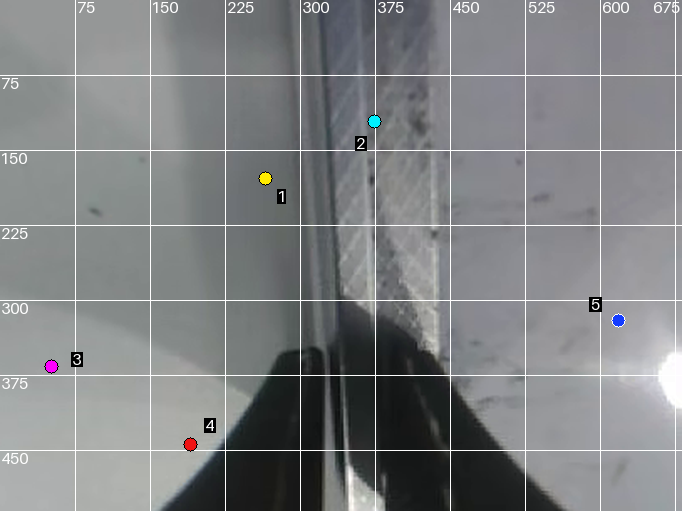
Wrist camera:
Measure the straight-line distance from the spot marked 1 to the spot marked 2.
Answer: around 1.8cm
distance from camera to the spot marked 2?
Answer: around 10.7cm
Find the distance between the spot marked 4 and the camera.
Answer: around 12.6cm
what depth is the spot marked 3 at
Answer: around 11.6cm
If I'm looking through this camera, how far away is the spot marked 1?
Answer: around 11.4cm
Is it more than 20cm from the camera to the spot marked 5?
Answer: no
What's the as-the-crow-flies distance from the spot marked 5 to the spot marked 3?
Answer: around 8.5cm
